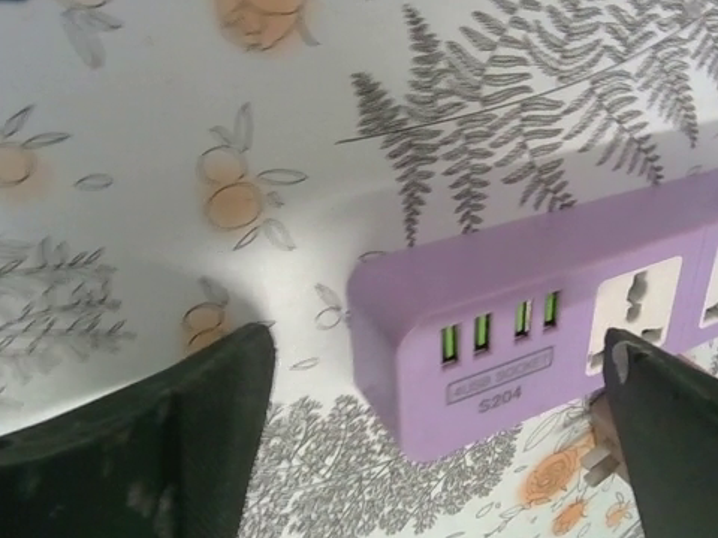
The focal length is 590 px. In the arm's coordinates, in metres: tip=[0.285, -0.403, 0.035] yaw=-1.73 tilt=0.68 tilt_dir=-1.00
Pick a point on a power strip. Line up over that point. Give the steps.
Power strip: pixel (477, 329)
Going straight down, the gripper lands at: (436, 337)
Error right in the picture ≈ 0.009 m
Error up in the picture ≈ 0.002 m
Picture right, in the arm's axes = (cos(yaw), sin(yaw)) = (cos(-1.73), sin(-1.73)) = (-0.159, -0.987)
Picture up, in the arm's axes = (-sin(yaw), cos(yaw)) = (0.987, -0.159)
Move = error right × picture right + error up × picture up = 0.009 × (-0.159, -0.987) + 0.002 × (0.987, -0.159) = (0.001, -0.009) m
Target = tip + move = (0.285, -0.403) + (0.001, -0.009) = (0.286, -0.412) m
Length of the move = √(0.001² + (-0.009)²) = 0.009 m
Lined up before the move (within 0.02 m)? 0.009 < 0.02, so yes
